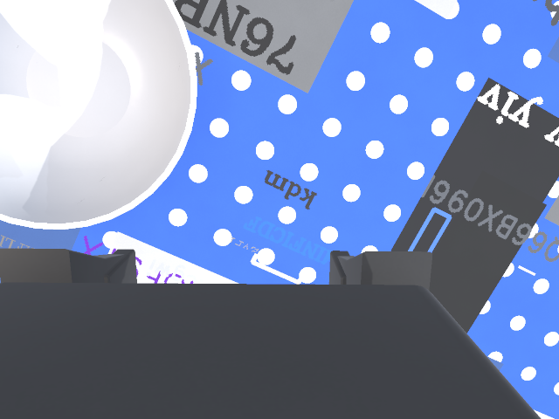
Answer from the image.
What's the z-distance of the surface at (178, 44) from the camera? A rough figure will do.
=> 209 millimeters.
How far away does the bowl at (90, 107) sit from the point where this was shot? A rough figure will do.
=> 245 millimeters.
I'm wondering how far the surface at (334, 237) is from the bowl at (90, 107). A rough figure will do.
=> 165 millimeters.
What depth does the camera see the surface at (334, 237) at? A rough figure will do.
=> 279 millimeters.
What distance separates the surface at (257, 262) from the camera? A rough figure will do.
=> 278 millimeters.
